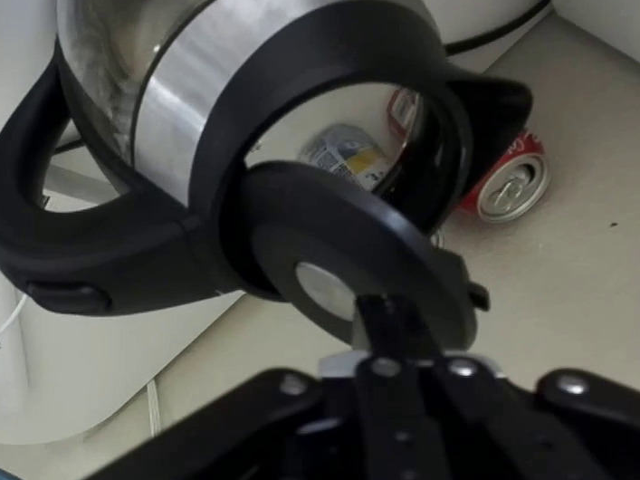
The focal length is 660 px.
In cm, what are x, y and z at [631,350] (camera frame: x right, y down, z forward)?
(17.7, 6.4, 39.5)

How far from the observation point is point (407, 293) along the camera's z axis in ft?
0.629

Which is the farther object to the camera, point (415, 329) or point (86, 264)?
point (86, 264)

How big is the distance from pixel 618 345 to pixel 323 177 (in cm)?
27.9

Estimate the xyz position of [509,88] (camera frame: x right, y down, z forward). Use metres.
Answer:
(0.065, -0.053, 0.241)

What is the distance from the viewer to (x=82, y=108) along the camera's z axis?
0.957 ft

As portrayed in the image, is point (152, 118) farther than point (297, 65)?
Yes

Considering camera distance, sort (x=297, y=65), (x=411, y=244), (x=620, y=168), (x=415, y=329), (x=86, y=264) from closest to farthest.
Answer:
(x=415, y=329)
(x=411, y=244)
(x=297, y=65)
(x=86, y=264)
(x=620, y=168)

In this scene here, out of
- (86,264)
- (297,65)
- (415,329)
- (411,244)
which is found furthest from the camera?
(86,264)

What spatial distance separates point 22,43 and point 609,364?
0.381 metres

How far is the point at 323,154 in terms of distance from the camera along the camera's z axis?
473mm

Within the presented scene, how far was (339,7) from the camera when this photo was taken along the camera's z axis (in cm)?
21.7

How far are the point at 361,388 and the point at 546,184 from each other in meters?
0.369

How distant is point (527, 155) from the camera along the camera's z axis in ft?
1.425

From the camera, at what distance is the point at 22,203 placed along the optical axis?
0.272 meters

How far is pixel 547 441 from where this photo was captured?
0.326ft

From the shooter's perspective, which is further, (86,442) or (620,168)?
(86,442)

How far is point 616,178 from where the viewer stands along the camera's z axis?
43.9 centimetres

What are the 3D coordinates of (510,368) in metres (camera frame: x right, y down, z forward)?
(0.120, 0.082, 0.433)

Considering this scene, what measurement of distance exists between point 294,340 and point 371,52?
347 mm

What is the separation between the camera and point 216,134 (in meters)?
0.214

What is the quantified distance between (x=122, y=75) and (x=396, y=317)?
6.23 inches

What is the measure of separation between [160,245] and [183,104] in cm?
4.9
